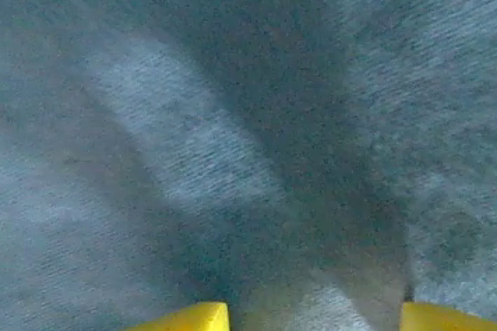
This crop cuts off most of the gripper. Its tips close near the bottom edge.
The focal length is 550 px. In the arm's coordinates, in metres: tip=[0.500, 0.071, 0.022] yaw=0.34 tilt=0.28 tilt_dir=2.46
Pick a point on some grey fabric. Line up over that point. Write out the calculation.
Grey fabric: pixel (307, 56)
Where the gripper would land: (316, 314)
Error right in the image: about -0.001 m
Error up in the image: about 0.046 m
Image right, in the arm's axes = (cos(yaw), sin(yaw)) = (cos(0.34), sin(0.34)) = (0.943, 0.333)
Image up, in the arm's axes = (-sin(yaw), cos(yaw)) = (-0.333, 0.943)
Move = error right * image right + error up * image up = -0.001 * (0.943, 0.333) + 0.046 * (-0.333, 0.943) = (-0.016, 0.043) m
Goal = tip + move = (0.500, 0.071) + (-0.016, 0.043) = (0.484, 0.114) m
Distance to move = sqrt((-0.016)^2 + 0.043^2) = 0.046 m
Already lined up (within 0.02 m)? 0.046 >= 0.02, so no
